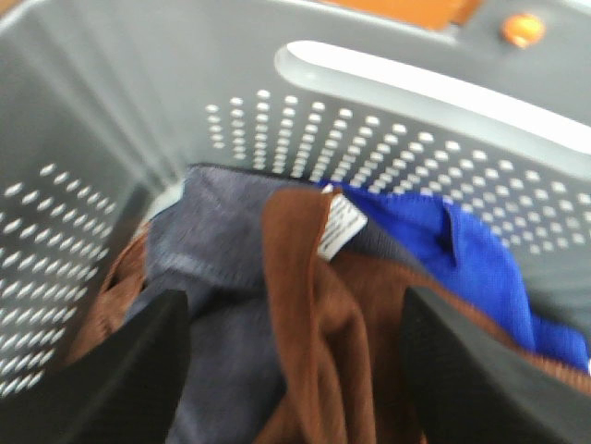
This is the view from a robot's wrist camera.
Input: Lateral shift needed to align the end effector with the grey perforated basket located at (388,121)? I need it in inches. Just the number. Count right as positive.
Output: 1.4
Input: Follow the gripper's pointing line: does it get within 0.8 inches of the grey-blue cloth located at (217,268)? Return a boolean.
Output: False
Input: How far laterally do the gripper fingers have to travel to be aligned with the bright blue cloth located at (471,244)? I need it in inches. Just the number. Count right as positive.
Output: 3.5
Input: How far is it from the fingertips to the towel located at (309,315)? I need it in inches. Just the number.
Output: 1.7
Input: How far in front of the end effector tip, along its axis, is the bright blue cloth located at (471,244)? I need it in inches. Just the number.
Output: 3.8
